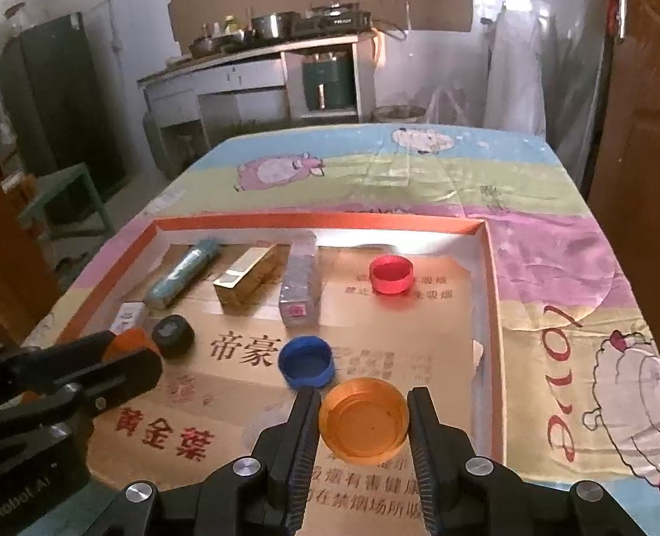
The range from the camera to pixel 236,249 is 31.5 centimetres.
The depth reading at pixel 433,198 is 34.5 centimetres.
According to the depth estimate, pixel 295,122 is 168.1 centimetres from the camera.
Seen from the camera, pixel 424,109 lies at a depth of 180.6 centimetres.
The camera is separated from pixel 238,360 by 21.7 centimetres.
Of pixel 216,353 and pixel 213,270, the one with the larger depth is pixel 213,270.
